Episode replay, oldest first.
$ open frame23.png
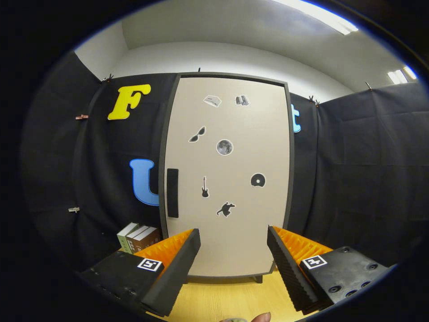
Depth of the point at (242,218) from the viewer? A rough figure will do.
0.37 meters
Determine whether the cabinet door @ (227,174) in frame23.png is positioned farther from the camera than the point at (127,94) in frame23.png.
no
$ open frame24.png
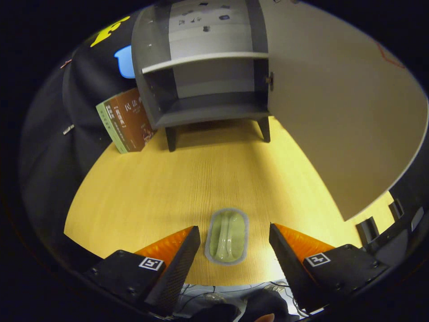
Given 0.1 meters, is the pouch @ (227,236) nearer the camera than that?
no
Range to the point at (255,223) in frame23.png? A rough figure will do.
0.37 meters
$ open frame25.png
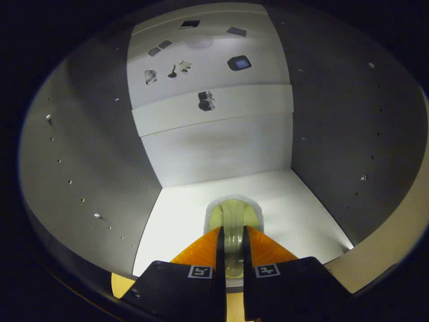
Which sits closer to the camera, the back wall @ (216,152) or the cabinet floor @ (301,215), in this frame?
the cabinet floor
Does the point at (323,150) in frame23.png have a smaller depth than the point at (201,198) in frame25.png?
no
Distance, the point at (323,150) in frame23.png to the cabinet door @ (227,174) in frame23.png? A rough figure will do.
0.98 meters
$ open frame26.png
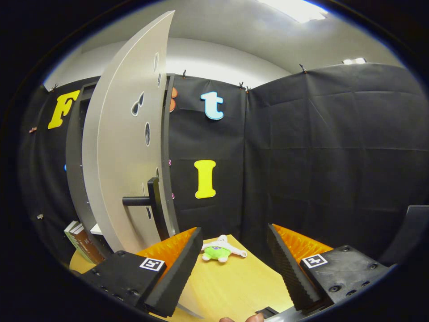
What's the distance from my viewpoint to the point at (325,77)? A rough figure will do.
0.54 meters
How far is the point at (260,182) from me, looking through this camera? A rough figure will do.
1.10 meters
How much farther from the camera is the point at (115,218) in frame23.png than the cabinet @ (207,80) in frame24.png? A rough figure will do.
0.21 meters
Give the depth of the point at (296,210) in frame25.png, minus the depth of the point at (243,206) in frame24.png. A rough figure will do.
-0.07 meters
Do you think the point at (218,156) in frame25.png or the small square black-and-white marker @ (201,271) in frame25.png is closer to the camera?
the small square black-and-white marker @ (201,271) in frame25.png
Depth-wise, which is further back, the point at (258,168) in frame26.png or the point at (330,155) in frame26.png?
the point at (258,168) in frame26.png
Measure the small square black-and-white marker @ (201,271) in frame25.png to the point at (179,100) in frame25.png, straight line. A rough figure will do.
0.30 meters
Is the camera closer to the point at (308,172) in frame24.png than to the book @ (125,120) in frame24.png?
yes
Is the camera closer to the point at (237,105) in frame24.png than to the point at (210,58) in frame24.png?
no
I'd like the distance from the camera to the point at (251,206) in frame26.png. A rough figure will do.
1.19 meters
